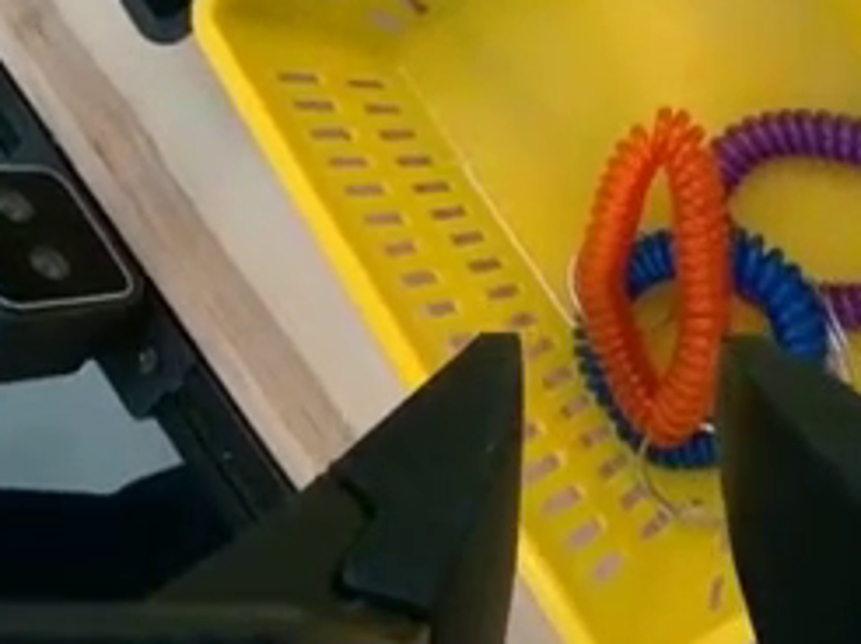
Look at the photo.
**Question:** Looking at this photo, which side of the purple coil located at (827, 138) holds the orange coil located at (663, 400), right or left?
**Answer:** Left.

**Question:** Moving leftward in the image from the orange coil located at (663, 400), is the gripper heading toward or away from the purple coil located at (827, 138)?
**Answer:** Away from.

**Question:** A graduated filter darkens the photo progressively toward its top edge. Which of the blue coil located at (778, 295) or the orange coil located at (663, 400) gets darkened more?
**Answer:** The blue coil.

**Question:** If you convert top-origin pixel y to y-up coordinates using y' = height - y, which has the smaller y', the blue coil located at (778, 295) or the orange coil located at (663, 400)?
**Answer:** The orange coil.

